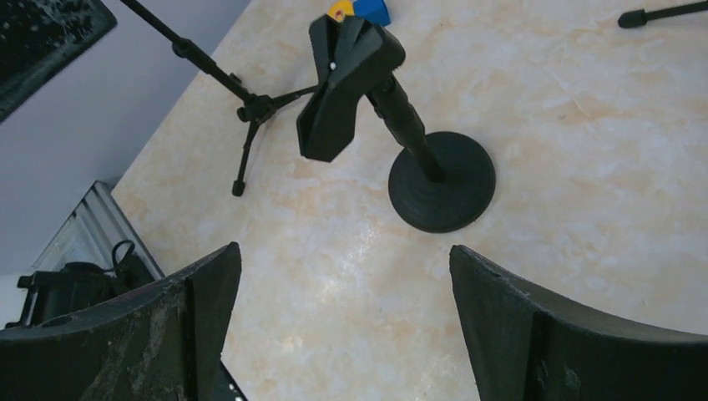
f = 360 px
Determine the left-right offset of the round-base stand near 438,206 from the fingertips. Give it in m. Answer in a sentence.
For the fingers to line up with the round-base stand near 438,206, the hand should shift 0.088 m right.
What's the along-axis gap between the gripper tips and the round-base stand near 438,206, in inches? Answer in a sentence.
The axial distance from the jaws to the round-base stand near 438,206 is 5.9 in.
